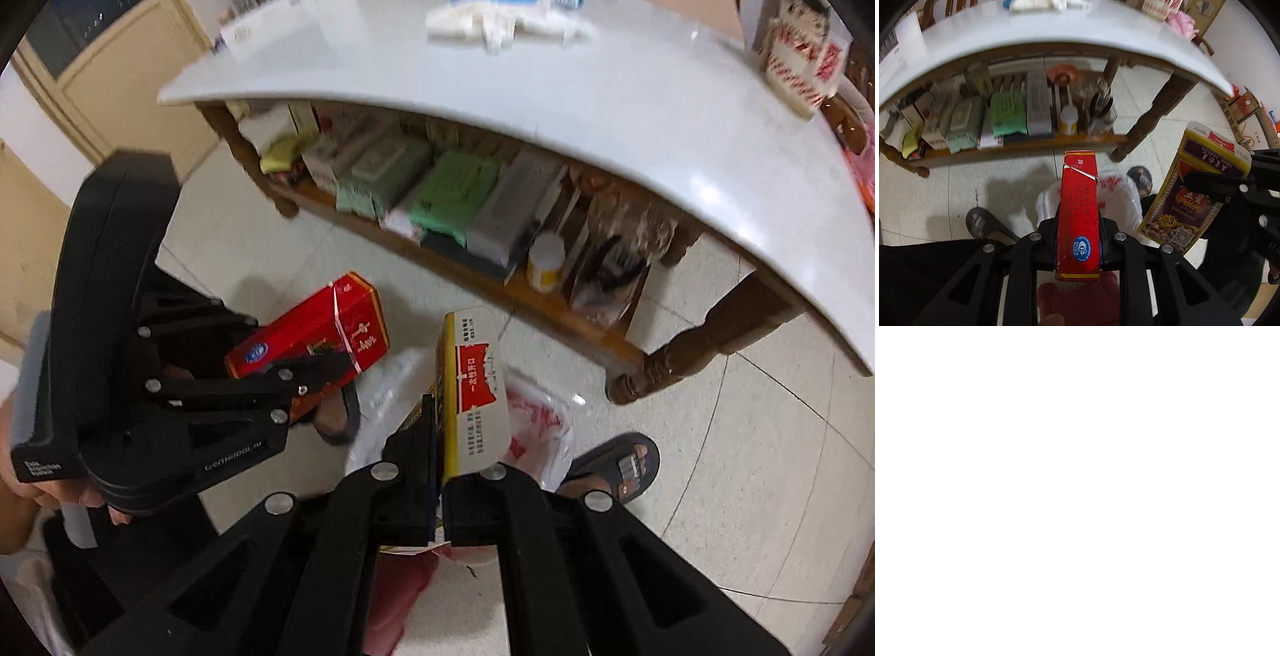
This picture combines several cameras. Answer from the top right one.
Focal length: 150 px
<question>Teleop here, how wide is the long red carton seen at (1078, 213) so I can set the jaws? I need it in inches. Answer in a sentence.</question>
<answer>Measured across, the long red carton seen at (1078, 213) comes to 0.9 inches.</answer>
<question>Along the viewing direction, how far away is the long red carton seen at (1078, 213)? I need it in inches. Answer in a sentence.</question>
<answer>From where the picture was taken, the long red carton seen at (1078, 213) is about 3.4 inches away.</answer>
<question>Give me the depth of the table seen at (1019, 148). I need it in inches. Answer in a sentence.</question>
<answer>From where the picture was taken, the table seen at (1019, 148) is about 16.4 inches away.</answer>
